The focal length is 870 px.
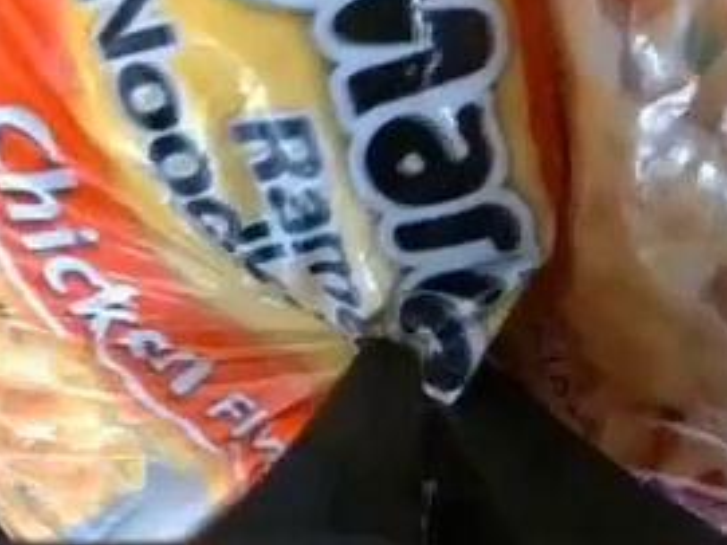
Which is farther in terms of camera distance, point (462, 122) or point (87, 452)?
point (87, 452)

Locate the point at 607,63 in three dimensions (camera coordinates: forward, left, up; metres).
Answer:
(0.074, -0.021, 0.018)

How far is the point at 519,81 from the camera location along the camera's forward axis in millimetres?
76

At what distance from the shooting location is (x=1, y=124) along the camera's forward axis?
0.09 metres

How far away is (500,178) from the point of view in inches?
3.15

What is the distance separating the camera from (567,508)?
6.5 cm

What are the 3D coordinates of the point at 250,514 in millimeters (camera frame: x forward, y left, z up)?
(64, 8, -17)

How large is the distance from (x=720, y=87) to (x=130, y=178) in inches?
2.21

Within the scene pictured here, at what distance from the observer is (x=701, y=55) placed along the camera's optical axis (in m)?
0.07

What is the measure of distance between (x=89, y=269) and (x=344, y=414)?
3.5 centimetres

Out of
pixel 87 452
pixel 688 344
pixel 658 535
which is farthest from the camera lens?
pixel 87 452

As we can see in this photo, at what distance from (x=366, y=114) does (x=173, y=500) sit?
0.205ft

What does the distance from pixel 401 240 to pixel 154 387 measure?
1.49 inches

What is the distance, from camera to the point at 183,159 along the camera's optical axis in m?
0.09

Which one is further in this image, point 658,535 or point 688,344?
point 688,344

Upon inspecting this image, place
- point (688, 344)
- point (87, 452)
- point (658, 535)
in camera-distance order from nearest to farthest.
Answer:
point (658, 535) < point (688, 344) < point (87, 452)

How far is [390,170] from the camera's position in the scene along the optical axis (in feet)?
0.27

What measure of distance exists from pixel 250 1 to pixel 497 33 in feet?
0.07

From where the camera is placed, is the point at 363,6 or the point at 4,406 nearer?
the point at 363,6

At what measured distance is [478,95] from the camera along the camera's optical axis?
0.08 m

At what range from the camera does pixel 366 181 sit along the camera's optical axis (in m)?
0.08

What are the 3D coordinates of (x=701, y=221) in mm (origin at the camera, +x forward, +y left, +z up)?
(75, -29, 4)

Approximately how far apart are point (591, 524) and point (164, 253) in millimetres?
51
